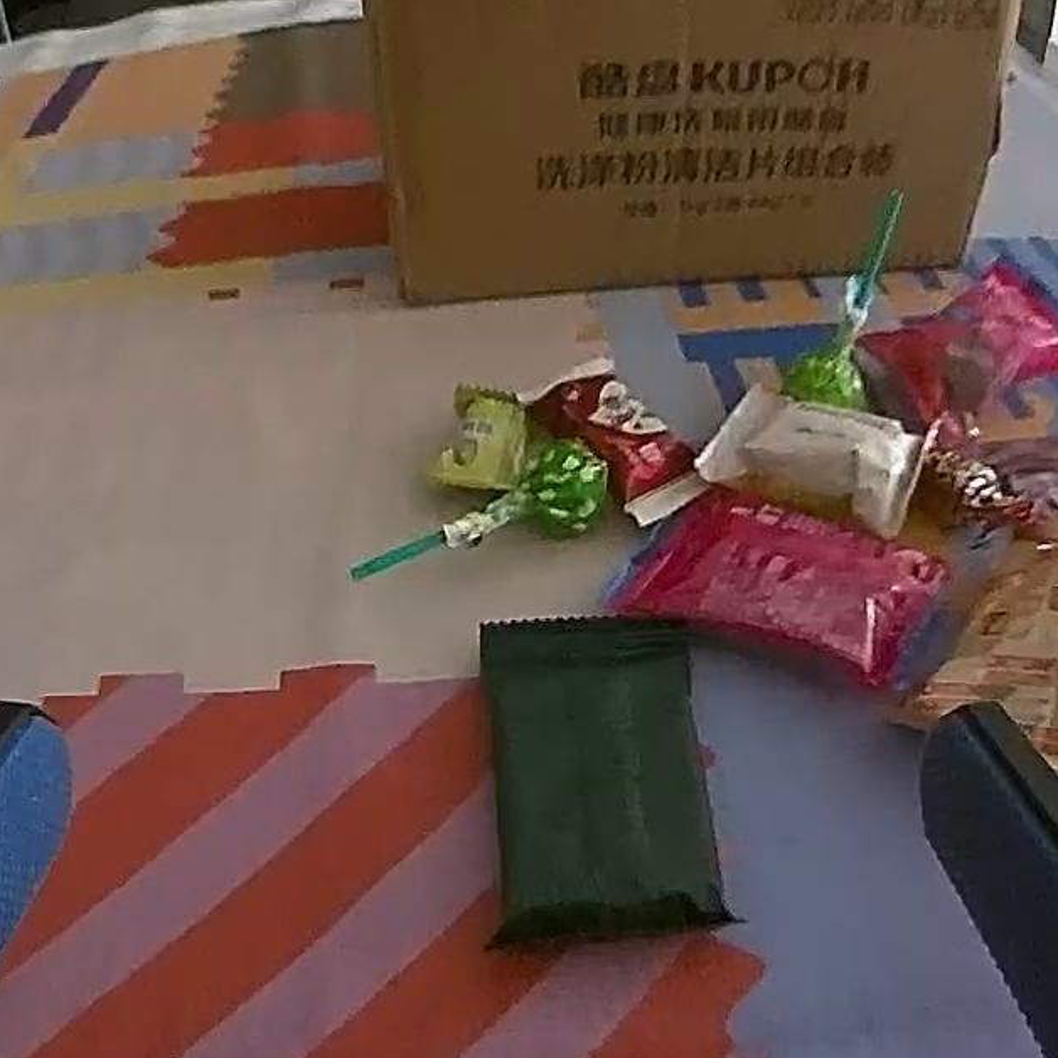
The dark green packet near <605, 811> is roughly 0.048 metres across.
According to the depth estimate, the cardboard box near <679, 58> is 0.327 metres from the camera.
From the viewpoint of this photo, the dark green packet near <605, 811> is 0.218 metres away.
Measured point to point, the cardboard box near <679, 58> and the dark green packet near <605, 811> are 0.237 metres apart.
